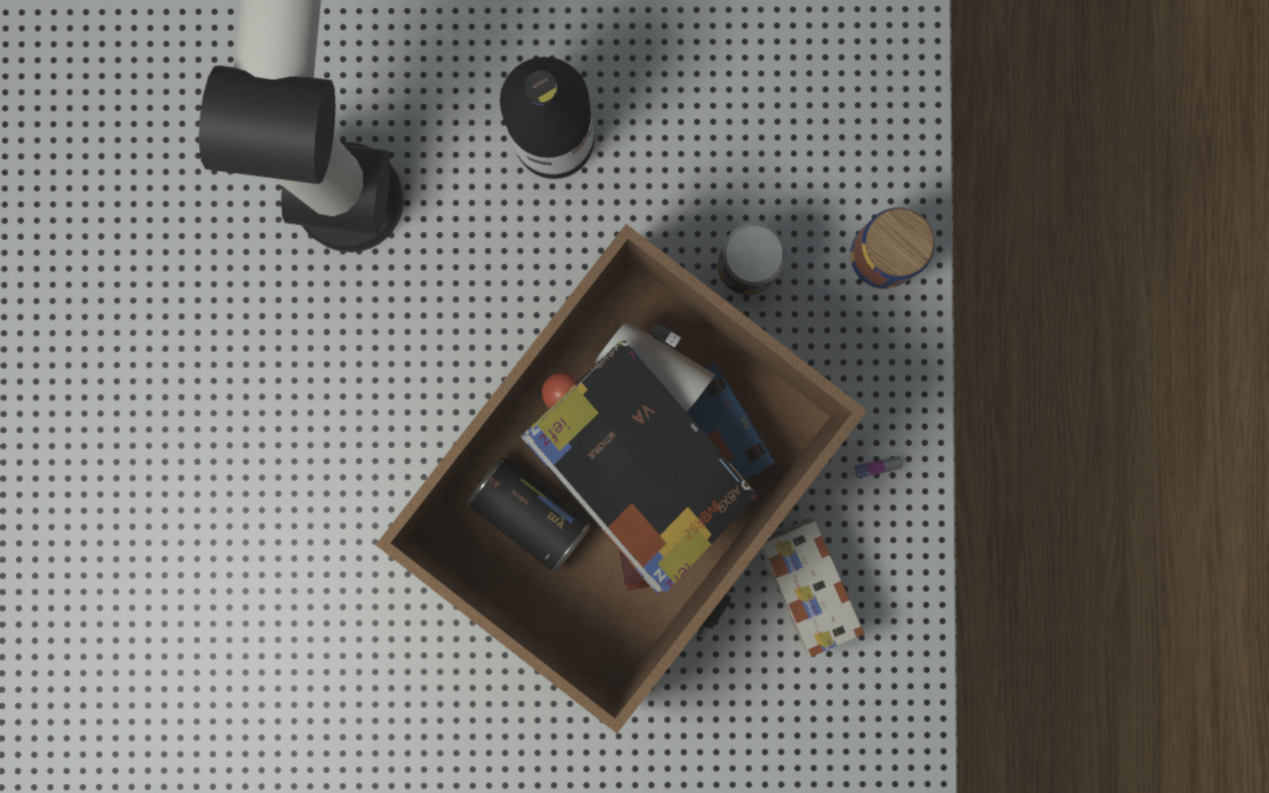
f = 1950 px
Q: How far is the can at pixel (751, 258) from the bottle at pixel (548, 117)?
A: 0.9 ft
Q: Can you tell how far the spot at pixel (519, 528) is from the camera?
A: 6.8 ft
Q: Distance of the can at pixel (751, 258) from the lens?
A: 6.6 ft
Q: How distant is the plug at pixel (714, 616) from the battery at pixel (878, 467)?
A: 0.8 ft
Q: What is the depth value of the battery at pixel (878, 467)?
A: 6.9 ft
